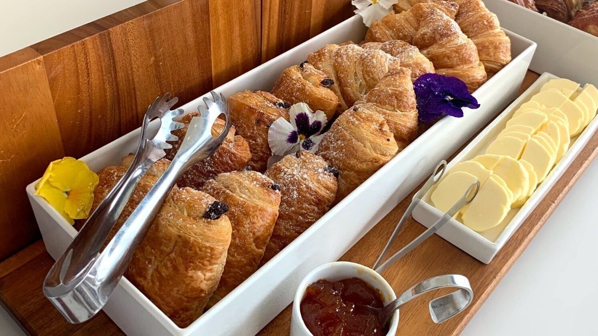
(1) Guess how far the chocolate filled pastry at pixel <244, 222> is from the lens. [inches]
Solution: Roughly 24.1 inches.
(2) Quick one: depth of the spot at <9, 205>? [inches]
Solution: Roughly 25.8 inches.
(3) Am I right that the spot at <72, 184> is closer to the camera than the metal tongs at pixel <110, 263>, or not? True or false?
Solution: False.
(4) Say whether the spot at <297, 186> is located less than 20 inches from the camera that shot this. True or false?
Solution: False.
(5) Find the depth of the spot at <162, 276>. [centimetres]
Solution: Roughly 58.3 centimetres.
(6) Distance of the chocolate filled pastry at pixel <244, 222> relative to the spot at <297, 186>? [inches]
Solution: Roughly 2.6 inches.
